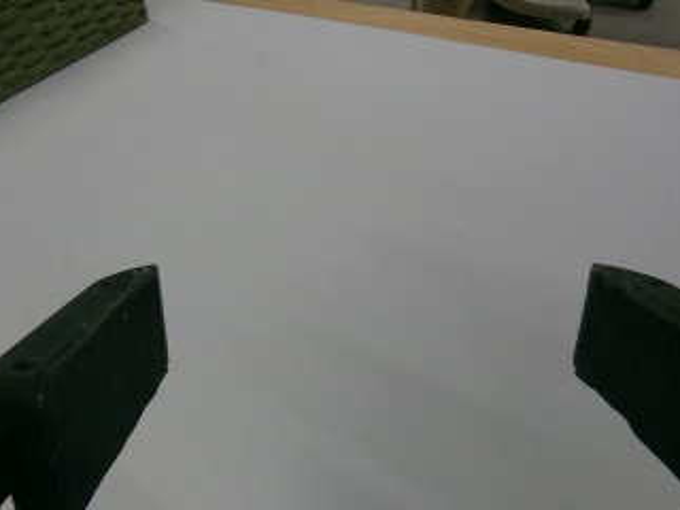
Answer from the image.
Less than 160 inches from the camera: is that where point column 564, row 22 is?
(A) Yes (B) No
(A) Yes
How far back from the lens is point column 585, row 188?
(A) 79.5 inches (B) 10.7 inches (C) 20.9 inches (D) 40.8 inches
(B) 10.7 inches
How far off is point column 124, row 241 from point column 564, row 22?
(A) 73.8 inches (B) 38.9 inches (C) 20.5 inches (D) 10.8 inches
(A) 73.8 inches
Tell me how far it is between point column 262, row 79 and point column 598, row 460.
(A) 13.8 inches (B) 22.8 inches
(A) 13.8 inches
Tell me how far into the scene point column 262, row 79 sits, measured from the camera.
(A) 30.4 inches (B) 15.3 inches (C) 7.7 inches
(B) 15.3 inches
Please give distance of point column 585, row 188 from point column 583, row 62.
(A) 2.5 inches (B) 7.0 inches (C) 1.5 inches (D) 4.2 inches
(B) 7.0 inches
Along the camera's viewing axis, how much farther is point column 583, row 62 than point column 75, row 183?
(A) 3.0 inches (B) 1.4 inches (C) 0.6 inches
(A) 3.0 inches
What's the range from the camera to point column 124, row 241?
(A) 10.6 inches (B) 22.2 inches (C) 5.1 inches (D) 46.2 inches
(A) 10.6 inches
